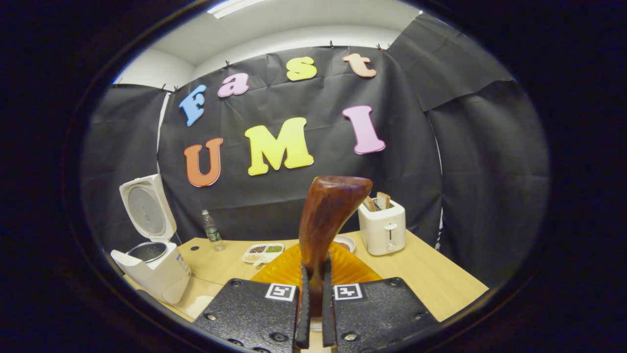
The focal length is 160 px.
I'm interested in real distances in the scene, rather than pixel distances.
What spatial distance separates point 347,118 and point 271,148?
463 mm

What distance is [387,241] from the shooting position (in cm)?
40.2

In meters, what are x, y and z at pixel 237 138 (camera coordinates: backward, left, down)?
(-0.812, 0.454, -0.270)

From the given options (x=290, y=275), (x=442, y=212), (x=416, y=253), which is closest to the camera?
(x=290, y=275)

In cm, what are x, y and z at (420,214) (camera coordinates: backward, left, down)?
(-76.2, -62.8, 23.9)

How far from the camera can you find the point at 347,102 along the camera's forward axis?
812mm

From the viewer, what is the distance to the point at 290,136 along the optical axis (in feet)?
2.73

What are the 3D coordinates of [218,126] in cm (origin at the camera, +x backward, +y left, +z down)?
(-80.4, 61.4, -38.5)

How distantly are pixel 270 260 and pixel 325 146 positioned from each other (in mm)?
654

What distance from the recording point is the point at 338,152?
795mm

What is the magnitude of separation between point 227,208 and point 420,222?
3.771ft

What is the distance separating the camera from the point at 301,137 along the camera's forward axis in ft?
2.71

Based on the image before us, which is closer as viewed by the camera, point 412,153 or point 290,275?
point 290,275

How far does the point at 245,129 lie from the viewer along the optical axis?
0.82 m

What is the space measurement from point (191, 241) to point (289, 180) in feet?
2.51

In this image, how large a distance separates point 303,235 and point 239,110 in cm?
101.7

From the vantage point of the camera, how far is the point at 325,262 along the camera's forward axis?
0.10 metres

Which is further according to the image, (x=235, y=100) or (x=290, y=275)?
(x=235, y=100)

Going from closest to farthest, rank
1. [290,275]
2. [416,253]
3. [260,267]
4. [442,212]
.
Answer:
[290,275] < [416,253] < [260,267] < [442,212]

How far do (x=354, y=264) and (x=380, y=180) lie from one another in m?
0.76

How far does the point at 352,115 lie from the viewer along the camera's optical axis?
79.2 centimetres

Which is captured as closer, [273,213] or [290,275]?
[290,275]

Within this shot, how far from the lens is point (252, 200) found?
0.80m
